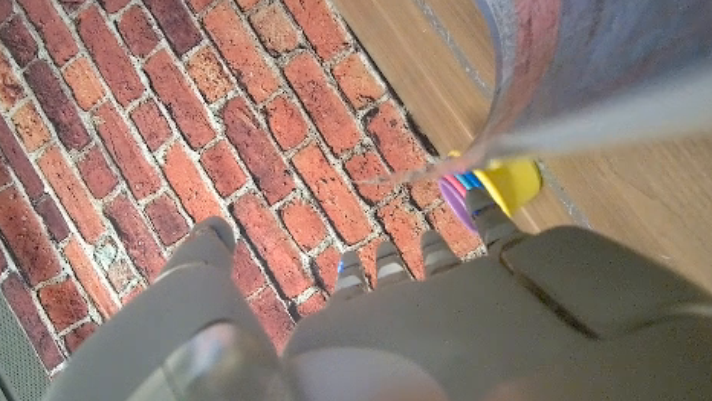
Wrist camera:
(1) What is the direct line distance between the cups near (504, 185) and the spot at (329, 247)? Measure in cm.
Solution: Measured in 3D, the distance from the cups near (504, 185) to the spot at (329, 247) is 33.2cm.
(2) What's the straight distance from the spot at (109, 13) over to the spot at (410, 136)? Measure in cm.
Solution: The segment joining the spot at (109, 13) and the spot at (410, 136) has a length of 59.3cm.
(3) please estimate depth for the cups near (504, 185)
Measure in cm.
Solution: From where the picture was taken, the cups near (504, 185) are about 32.5cm away.
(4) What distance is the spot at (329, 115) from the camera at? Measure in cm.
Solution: Looking through the camera, the spot at (329, 115) is about 58.4cm away.
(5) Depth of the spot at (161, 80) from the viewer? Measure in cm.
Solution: The camera sees the spot at (161, 80) at a depth of 59.7cm.
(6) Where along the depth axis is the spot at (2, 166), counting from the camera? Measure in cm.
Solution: The image puts the spot at (2, 166) at a depth of 62.4cm.
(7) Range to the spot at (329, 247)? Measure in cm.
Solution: Relative to the camera, the spot at (329, 247) sits at a depth of 58.7cm.
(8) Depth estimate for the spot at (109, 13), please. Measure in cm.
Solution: Measured from the camera, the spot at (109, 13) is 60.1cm away.
